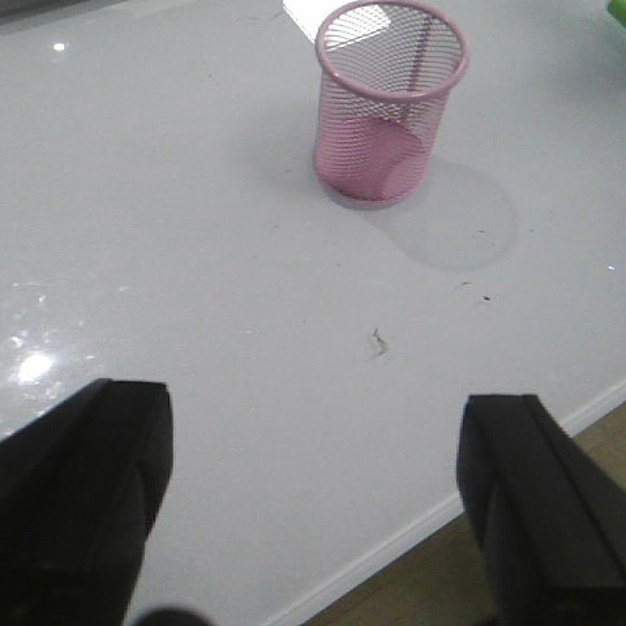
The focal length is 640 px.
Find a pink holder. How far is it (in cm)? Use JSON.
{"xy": [393, 55], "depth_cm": 41.7}
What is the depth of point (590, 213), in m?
0.44
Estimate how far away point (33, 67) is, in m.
0.49
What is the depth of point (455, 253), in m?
0.42
